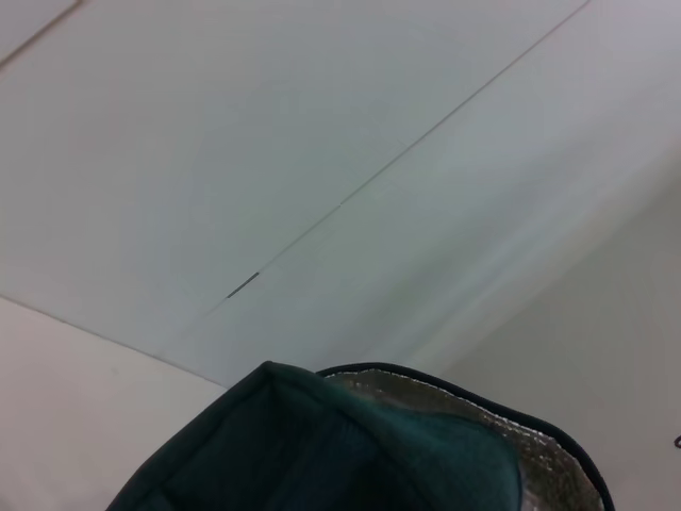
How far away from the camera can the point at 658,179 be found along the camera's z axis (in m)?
1.39

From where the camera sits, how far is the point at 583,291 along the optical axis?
1531 mm

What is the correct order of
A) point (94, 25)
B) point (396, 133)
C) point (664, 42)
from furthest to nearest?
1. point (664, 42)
2. point (396, 133)
3. point (94, 25)

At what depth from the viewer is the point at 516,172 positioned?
2.911 ft

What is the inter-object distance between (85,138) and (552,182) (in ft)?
2.52

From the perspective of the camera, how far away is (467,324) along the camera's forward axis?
133.0cm

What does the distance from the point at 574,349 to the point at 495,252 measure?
548 millimetres

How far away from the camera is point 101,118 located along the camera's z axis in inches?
16.27

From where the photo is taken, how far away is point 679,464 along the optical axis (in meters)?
1.40

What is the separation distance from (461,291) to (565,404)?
0.53m

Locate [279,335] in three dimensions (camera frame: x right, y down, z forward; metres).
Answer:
(-0.069, 0.098, 0.817)

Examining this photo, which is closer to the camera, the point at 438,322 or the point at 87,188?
the point at 87,188

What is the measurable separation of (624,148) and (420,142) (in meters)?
0.58

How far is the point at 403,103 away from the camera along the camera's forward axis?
1.973 ft

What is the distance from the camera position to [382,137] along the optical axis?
2.037ft

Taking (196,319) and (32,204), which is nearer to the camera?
(32,204)

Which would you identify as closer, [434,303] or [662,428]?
[434,303]

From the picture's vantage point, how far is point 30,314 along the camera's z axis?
0.51 m

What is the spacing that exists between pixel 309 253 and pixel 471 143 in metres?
0.23

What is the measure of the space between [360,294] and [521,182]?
0.933 feet

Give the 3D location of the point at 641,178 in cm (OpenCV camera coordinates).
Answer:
(60.6, -15.8, 129.1)

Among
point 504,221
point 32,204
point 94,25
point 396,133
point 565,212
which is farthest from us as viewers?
point 565,212

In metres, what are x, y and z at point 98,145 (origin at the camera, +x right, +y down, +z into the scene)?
(-0.154, -0.074, 0.428)
